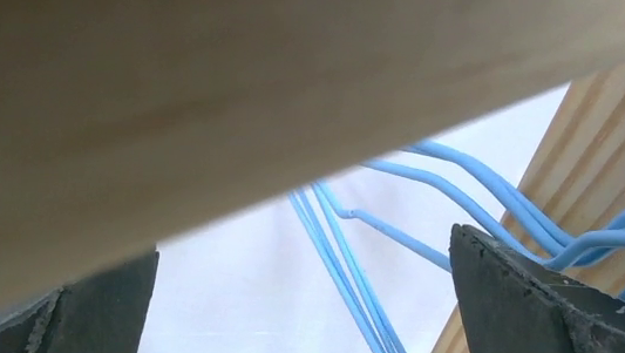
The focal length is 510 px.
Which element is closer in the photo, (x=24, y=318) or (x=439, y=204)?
(x=24, y=318)

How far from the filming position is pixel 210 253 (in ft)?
1.490

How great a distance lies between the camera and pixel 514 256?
0.111m

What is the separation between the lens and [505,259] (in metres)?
0.109

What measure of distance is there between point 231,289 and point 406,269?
0.167 m

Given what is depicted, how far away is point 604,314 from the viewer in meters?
0.079

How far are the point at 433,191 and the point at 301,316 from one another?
0.201m

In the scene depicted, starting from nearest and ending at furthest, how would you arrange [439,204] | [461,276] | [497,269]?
[497,269] < [461,276] < [439,204]

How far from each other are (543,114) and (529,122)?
0.041 ft

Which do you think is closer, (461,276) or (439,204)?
(461,276)

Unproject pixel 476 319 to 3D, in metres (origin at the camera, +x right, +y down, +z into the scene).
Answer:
(0.040, 0.035, 0.126)

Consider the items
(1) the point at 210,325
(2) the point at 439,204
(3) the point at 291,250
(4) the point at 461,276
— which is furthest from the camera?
(1) the point at 210,325

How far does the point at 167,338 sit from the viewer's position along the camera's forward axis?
0.529 meters

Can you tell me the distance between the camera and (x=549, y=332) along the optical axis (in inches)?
3.52

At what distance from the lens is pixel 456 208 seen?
0.434m

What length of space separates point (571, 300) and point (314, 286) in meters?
0.423

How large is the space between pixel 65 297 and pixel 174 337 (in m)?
0.470

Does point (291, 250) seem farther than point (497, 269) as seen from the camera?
Yes

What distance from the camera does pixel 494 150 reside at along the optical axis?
0.398 metres

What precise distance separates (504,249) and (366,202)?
307mm

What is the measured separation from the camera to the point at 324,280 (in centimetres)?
49.3

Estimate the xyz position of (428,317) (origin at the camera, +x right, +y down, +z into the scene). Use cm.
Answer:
(11.9, 14.4, 52.5)

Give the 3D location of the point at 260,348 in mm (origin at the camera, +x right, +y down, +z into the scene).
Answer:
(-57, 188, 557)
